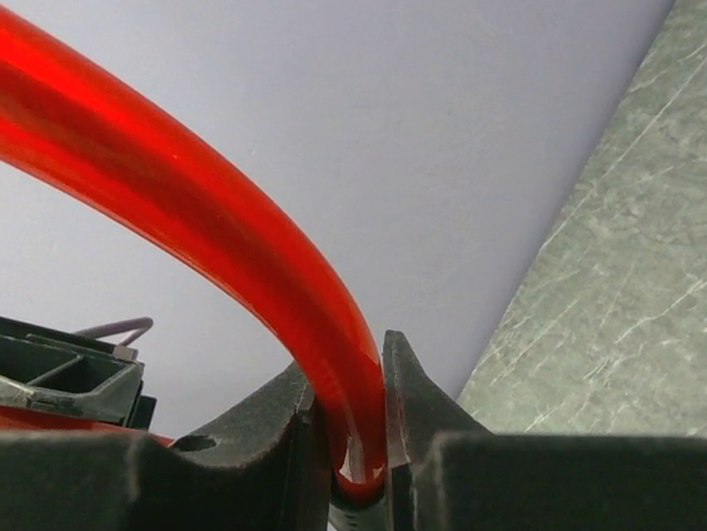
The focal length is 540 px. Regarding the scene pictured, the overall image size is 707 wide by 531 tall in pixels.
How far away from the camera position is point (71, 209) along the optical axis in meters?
0.715

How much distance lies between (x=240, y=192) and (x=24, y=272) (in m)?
0.786

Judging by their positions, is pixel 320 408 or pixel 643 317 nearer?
pixel 320 408

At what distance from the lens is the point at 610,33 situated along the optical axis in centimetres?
69.2

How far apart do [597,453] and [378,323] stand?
775mm

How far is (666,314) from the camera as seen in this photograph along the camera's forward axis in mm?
505

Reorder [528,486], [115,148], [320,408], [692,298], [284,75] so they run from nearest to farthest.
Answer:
[528,486] → [115,148] → [320,408] → [692,298] → [284,75]

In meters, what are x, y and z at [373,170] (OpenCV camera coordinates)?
(0.028, -0.126, 0.726)

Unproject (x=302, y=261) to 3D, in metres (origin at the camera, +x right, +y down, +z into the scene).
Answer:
(-0.007, -0.001, 0.081)

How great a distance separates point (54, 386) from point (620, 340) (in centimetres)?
51.9

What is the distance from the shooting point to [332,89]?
2.253ft

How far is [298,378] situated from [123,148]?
5.4 centimetres

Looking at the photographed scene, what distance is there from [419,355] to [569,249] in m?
0.274

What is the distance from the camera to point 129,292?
758 millimetres

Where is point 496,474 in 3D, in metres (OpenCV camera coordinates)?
(0.008, 0.012, 0.031)

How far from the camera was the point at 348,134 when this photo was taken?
0.708m

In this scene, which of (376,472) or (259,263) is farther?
(376,472)

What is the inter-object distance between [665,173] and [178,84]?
1.880ft

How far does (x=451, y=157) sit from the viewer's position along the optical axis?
2.391ft

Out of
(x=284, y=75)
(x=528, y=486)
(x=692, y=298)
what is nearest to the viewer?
(x=528, y=486)

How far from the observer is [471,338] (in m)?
0.820

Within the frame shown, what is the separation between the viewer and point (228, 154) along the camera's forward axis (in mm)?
703
